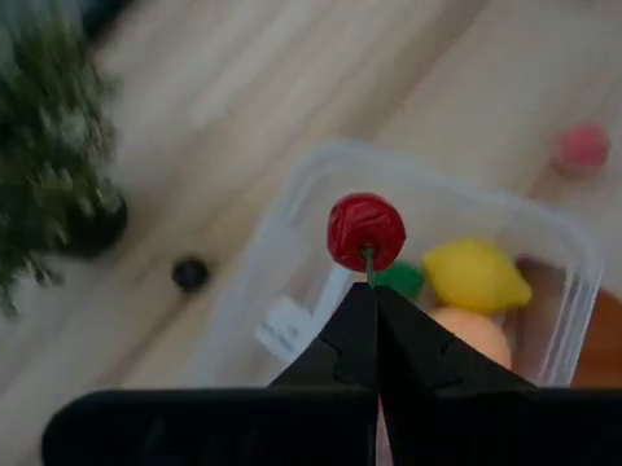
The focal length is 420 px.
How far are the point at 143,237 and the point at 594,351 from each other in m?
0.31

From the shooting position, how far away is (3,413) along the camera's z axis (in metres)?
0.32

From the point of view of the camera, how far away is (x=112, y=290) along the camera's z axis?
0.32m

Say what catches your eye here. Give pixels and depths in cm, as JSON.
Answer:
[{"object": "yellow lemon", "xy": [474, 275], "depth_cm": 22.7}, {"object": "small red fruit", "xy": [366, 231], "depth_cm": 12.2}]

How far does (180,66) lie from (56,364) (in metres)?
0.26

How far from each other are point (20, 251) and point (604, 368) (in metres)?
0.31

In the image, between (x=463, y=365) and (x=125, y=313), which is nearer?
(x=463, y=365)

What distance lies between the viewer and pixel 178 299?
12.20 inches

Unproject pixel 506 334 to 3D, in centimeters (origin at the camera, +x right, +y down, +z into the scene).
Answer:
(11.5, 6.0, 24.0)

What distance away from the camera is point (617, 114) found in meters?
0.28

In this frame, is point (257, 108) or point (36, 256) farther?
point (257, 108)

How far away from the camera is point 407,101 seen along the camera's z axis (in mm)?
313

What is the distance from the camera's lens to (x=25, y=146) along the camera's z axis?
19.9cm

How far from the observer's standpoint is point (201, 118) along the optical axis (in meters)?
0.35

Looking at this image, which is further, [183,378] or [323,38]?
[323,38]

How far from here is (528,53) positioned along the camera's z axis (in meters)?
0.30

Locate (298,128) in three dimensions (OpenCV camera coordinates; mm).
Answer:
(-9, -81, 327)

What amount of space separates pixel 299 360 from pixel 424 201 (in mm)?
240
